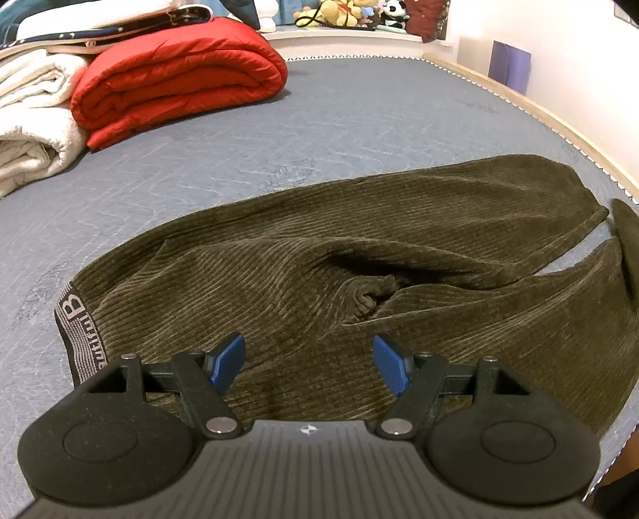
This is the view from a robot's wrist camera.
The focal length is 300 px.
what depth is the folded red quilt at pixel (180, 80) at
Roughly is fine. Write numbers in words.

twenty-one inches

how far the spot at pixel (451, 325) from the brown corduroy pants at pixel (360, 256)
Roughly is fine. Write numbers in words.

four inches

